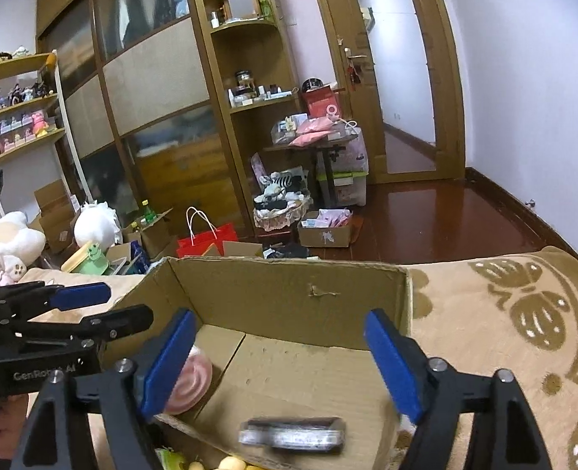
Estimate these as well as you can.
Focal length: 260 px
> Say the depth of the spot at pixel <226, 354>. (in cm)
26.4 cm
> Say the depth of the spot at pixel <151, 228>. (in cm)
109.8 cm
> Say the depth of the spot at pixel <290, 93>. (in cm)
117.7 cm
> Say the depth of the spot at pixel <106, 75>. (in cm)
102.2 cm
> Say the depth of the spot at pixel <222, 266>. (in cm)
23.8 cm
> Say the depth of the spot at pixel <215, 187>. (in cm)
138.6 cm
